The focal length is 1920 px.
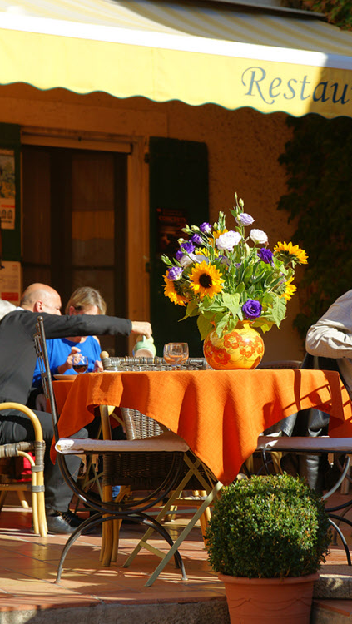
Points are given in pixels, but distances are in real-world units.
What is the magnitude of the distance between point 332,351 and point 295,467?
3.18ft

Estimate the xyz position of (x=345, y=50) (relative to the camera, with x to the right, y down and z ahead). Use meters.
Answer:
(1.14, -1.75, 12.83)

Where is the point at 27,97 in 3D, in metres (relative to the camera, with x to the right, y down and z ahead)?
(-1.20, -1.74, 15.62)

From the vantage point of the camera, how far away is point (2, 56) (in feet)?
31.5

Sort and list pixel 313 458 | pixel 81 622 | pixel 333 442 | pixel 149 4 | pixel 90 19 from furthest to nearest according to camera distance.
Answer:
pixel 149 4 → pixel 90 19 → pixel 313 458 → pixel 333 442 → pixel 81 622

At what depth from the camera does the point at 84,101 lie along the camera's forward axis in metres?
16.1

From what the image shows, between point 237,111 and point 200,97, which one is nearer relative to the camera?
point 200,97

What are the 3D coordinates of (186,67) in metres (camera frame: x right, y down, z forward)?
(0.06, -1.33, 10.43)

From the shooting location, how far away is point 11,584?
7.00 meters

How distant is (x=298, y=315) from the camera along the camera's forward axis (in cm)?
1723

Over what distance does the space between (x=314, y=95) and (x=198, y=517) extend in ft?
14.3

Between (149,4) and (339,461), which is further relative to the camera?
(149,4)

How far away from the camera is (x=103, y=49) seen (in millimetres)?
10090

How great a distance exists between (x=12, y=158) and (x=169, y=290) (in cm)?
749

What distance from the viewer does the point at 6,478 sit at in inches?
458

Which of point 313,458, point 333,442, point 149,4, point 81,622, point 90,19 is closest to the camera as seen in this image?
point 81,622

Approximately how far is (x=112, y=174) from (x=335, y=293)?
2.20m

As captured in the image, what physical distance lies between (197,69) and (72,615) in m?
4.86

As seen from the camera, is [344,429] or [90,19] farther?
[90,19]

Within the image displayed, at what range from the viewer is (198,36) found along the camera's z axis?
12.2 metres

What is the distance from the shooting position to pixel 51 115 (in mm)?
15811

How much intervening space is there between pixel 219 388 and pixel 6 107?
8.81 meters

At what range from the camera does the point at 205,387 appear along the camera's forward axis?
7.01 metres
